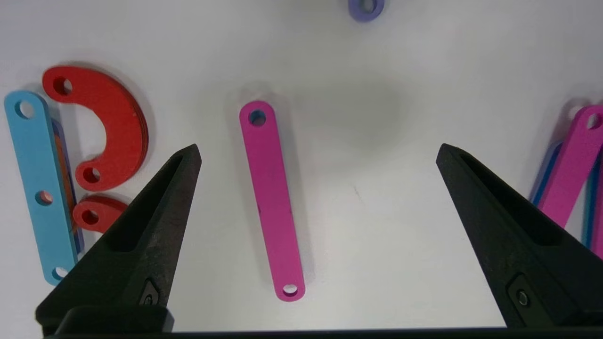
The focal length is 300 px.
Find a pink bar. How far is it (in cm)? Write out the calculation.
Pixel: (260, 133)
Edges: (257, 204), (289, 198)
Span in pixels = sqrt((289 - 257)**2 + (204 - 198)**2) = 33 px
Actual span ~ 1.9 cm
Depth = focal length * actual span / span in pixels = 300 * 1.9 / 33 = 17.3 cm
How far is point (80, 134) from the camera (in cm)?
17.7
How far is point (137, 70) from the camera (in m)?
0.170
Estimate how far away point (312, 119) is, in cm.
17.9
